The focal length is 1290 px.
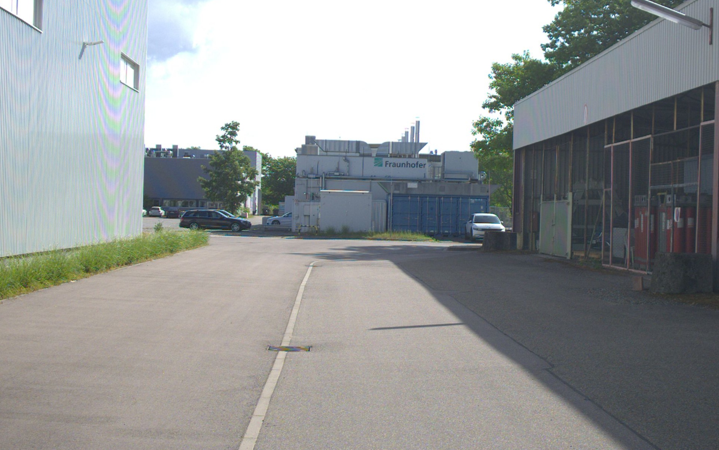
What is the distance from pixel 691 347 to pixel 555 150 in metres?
30.7

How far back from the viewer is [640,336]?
15.9m

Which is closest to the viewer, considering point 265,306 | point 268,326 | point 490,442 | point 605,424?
point 490,442

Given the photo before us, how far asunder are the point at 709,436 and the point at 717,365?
14.0 ft

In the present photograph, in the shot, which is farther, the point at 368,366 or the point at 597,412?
the point at 368,366

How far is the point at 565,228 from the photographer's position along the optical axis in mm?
42215

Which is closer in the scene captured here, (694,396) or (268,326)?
(694,396)

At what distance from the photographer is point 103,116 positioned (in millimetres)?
38872

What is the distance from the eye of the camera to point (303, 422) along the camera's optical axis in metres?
9.58

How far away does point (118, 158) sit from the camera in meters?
41.8

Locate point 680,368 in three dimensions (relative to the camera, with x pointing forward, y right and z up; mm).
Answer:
(12441, 3088, -1372)

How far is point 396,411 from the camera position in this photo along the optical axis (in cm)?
1005

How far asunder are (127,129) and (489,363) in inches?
1260

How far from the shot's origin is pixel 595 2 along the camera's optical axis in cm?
5713

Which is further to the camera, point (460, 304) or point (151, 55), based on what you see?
point (151, 55)

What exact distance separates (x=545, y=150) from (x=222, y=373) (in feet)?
127

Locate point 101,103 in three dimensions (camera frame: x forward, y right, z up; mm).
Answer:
(38724, -7747, 3610)

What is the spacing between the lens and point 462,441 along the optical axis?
851 cm

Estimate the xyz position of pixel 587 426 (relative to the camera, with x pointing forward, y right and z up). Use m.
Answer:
(9.20, 1.62, -1.42)

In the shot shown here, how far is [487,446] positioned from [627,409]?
175 centimetres

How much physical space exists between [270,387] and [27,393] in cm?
217

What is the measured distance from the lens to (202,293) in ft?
74.1

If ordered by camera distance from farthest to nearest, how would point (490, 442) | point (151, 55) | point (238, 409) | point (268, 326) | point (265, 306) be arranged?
1. point (151, 55)
2. point (265, 306)
3. point (268, 326)
4. point (238, 409)
5. point (490, 442)
